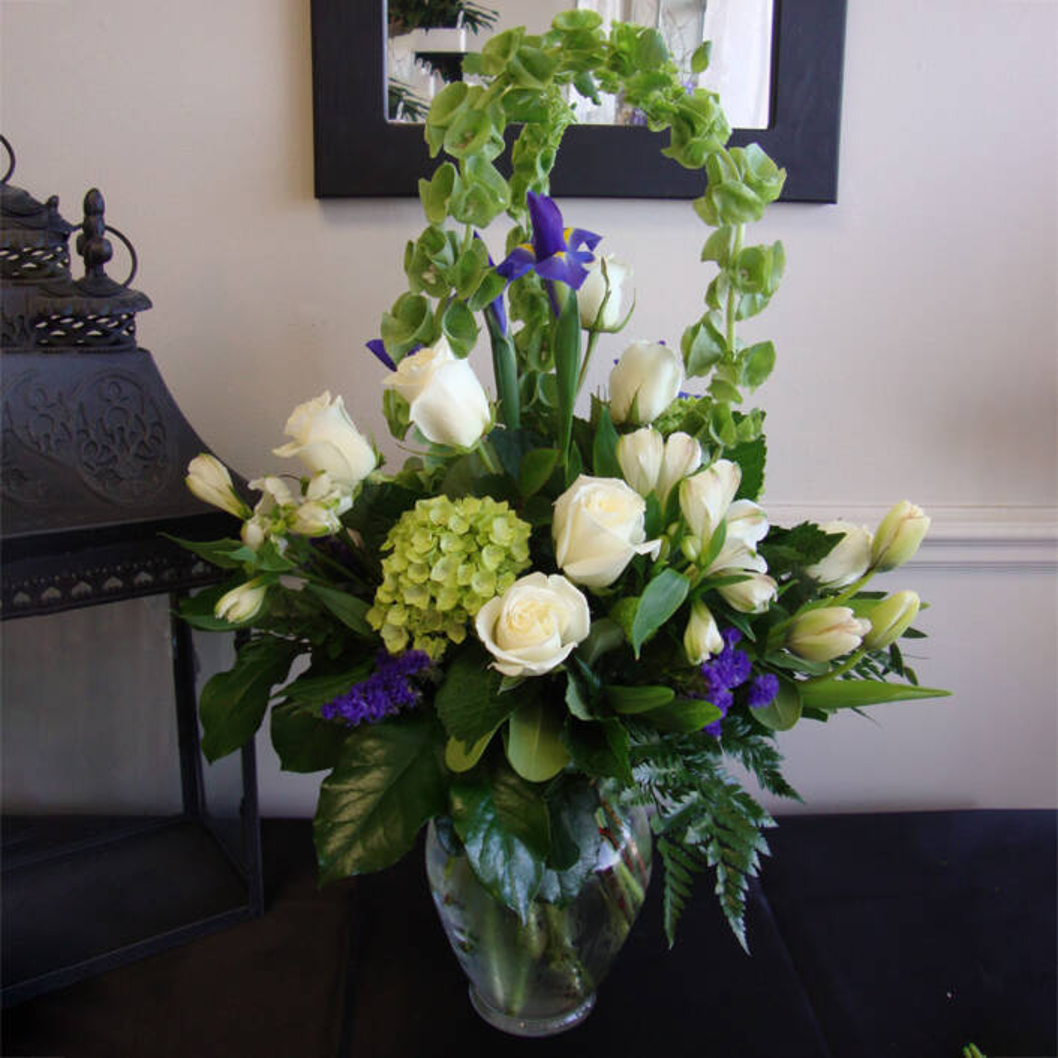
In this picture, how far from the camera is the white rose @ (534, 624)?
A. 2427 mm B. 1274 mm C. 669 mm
C
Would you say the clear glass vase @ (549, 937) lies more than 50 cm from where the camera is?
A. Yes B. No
A
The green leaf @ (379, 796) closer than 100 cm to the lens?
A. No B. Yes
B
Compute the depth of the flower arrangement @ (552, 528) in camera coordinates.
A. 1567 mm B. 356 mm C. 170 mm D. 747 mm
D
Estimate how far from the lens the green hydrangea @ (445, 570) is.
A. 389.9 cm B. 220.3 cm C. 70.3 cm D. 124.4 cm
C
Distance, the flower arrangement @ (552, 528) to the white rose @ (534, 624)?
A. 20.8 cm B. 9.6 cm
B
